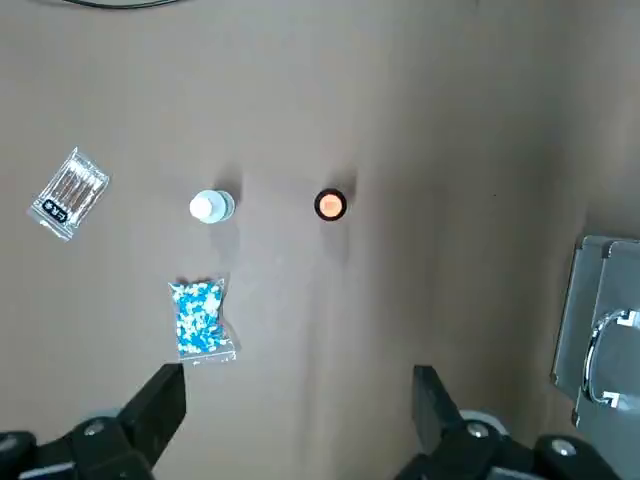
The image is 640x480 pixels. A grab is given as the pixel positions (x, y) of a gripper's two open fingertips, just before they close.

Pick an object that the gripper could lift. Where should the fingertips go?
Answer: [[308, 215], [351, 194]]

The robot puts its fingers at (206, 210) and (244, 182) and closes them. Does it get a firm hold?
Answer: No

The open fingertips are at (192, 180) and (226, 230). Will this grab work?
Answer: Yes

